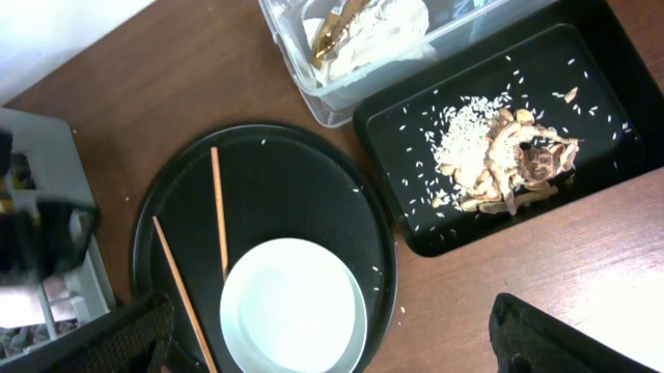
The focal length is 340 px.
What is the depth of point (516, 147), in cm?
36.0
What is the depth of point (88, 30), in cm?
50.5
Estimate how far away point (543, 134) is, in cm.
35.9
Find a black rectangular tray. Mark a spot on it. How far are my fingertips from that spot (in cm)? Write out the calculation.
Where the fingertips would meet: at (328, 309), depth ≈ 9.5 cm
Black rectangular tray: at (573, 30), depth ≈ 36.4 cm
Ahead = object depth − fingertip depth = 36.4 − 9.5 = 26.9 cm
Right of the fingertips ≈ 26.7 cm
Down from the fingertips ≈ -20.4 cm
Total distance = √(ahead² + right² + down²) = √(26.9² + 26.7² + (-20.4)²) = 43.0 cm
